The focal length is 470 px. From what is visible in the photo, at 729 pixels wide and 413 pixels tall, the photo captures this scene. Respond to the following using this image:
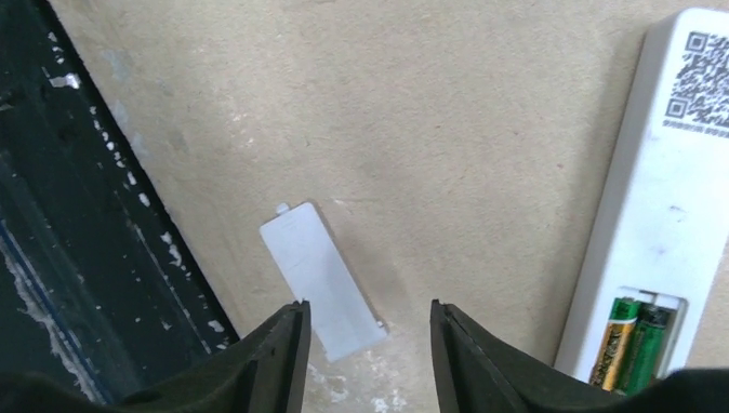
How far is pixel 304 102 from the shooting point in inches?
6.88

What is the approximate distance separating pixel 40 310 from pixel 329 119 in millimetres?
143

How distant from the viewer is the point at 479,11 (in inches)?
6.41

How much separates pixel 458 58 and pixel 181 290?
5.47 inches

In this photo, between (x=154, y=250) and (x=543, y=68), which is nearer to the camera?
(x=543, y=68)

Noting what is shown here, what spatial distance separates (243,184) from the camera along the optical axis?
182 mm

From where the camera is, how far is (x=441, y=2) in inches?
6.45

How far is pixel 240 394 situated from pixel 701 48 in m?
0.16

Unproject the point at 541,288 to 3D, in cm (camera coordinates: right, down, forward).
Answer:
(6.7, 3.1, 17.5)

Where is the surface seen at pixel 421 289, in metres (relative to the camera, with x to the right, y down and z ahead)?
(0.022, 0.032, 0.180)

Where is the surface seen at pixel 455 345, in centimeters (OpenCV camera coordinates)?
(2.2, 3.3, 11.1)

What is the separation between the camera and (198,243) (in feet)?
0.62

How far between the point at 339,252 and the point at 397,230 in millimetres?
24

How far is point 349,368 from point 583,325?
3.56 inches

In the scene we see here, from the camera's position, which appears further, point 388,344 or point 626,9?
point 388,344

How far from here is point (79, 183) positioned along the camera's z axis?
187mm

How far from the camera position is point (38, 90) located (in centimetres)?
18.3

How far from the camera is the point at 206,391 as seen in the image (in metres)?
0.07

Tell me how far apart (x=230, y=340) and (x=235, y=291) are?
2.1 centimetres

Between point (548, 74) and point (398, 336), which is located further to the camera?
point (398, 336)

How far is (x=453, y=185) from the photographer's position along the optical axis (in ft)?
0.57
